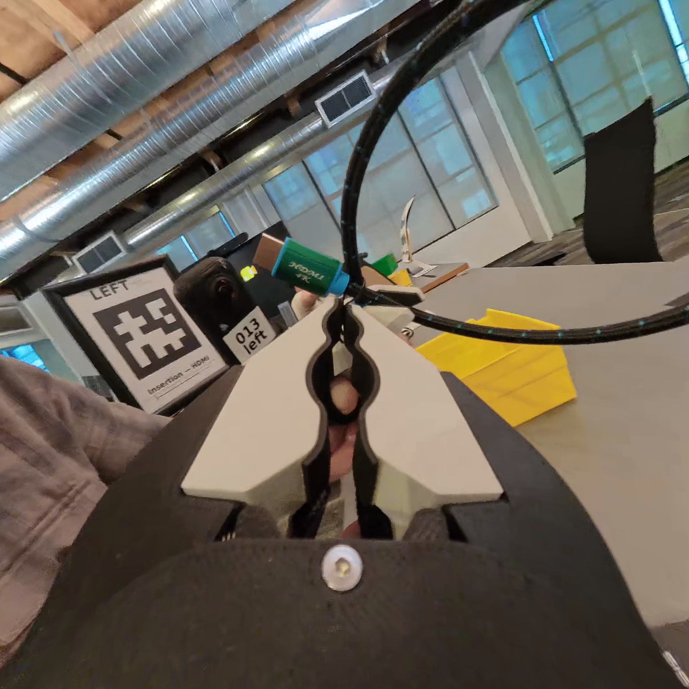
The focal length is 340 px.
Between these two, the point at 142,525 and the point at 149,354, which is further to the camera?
the point at 149,354

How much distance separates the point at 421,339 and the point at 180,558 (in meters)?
1.08

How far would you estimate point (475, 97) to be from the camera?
4442 mm

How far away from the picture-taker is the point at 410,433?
7.7 centimetres

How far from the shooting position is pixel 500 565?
0.05 m

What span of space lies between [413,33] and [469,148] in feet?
5.13

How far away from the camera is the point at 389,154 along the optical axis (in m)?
4.82

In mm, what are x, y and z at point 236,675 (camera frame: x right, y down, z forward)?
(-13, 39, 41)

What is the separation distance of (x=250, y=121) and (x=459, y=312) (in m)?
3.97

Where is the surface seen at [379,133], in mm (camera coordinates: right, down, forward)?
(10, -64, 100)

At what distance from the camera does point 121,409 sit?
395mm

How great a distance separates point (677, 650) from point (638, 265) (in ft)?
2.56

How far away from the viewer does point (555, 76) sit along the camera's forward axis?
4499 millimetres

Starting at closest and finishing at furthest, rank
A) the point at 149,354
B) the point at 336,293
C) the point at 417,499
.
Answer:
the point at 417,499 < the point at 336,293 < the point at 149,354

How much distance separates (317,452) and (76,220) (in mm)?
4256

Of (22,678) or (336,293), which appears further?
(336,293)

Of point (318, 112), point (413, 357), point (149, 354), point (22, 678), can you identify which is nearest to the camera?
point (22, 678)

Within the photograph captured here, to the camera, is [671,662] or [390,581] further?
[671,662]

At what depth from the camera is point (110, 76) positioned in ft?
7.01

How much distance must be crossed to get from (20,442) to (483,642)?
14.95 inches

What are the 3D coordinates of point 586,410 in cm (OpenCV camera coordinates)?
(29.6, 8.0, 41.7)

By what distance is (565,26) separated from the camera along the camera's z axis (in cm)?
435.9

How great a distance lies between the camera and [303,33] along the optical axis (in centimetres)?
264.6
